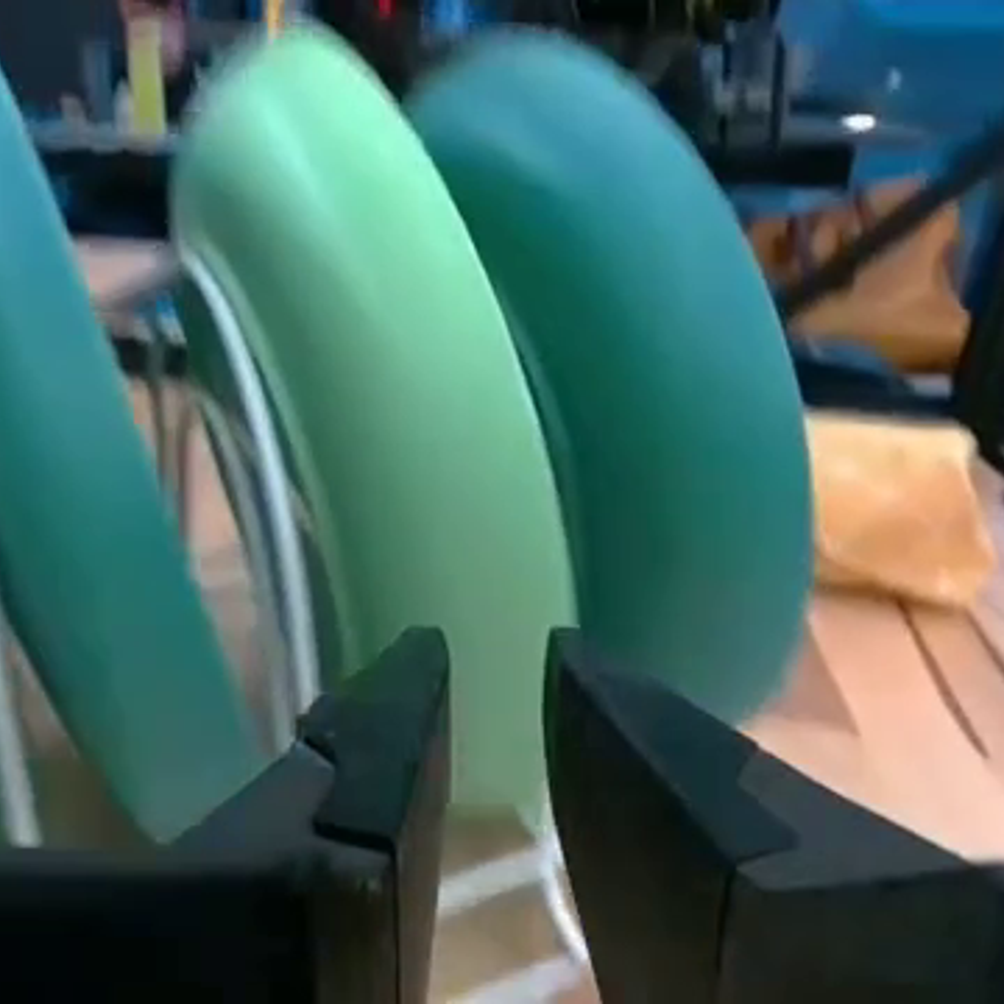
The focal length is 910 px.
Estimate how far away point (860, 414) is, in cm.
66.6
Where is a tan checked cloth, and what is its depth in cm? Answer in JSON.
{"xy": [902, 542], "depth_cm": 45.8}
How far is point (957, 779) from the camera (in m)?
0.333
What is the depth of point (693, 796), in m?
0.065
